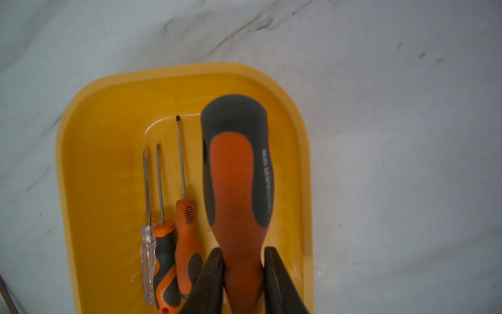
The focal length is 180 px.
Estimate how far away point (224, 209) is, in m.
0.07
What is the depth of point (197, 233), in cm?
16.7
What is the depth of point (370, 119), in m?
0.15
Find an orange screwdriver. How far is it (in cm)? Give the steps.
Pixel: (168, 300)
Opposite edges: (153, 230), (174, 228)
Apparent size = √((174 - 153)² + (230 - 228)²) = 21 px
Physical size ≈ 1.9 cm
Distance from the camera = focal length · physical size / apparent size = 180 · 1.9 / 21 = 16.3 cm
